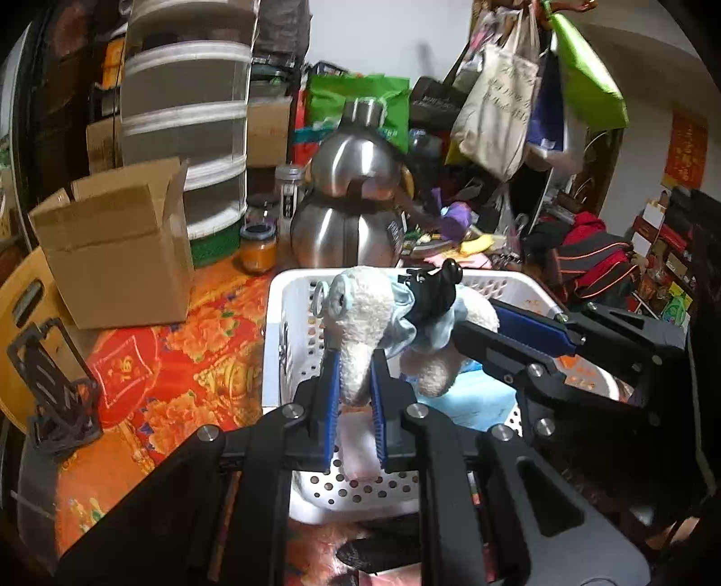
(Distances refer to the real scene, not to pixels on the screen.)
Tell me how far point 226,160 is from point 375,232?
275 millimetres

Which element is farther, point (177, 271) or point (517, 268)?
point (517, 268)

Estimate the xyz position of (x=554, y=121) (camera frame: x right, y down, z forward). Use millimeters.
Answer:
(539, -438, 494)

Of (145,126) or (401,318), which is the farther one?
(145,126)

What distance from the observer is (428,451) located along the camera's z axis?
6.1 centimetres

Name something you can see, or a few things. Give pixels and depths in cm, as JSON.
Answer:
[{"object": "plush toy", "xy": [378, 310], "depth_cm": 11.3}]

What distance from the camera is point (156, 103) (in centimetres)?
25.4

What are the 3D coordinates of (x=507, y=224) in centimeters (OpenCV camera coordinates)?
(49.6, -19.4, 77.8)

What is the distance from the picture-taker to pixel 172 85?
0.817 ft

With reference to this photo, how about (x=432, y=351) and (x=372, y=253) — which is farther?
(x=372, y=253)

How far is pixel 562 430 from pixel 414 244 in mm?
465

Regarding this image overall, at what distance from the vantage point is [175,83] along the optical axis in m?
0.248

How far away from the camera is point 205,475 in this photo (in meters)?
0.050

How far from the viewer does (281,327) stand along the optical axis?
201 millimetres

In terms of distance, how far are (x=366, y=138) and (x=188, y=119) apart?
256mm

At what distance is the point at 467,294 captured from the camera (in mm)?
132

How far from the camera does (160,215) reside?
0.782 ft

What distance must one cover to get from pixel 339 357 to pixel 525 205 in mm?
1005
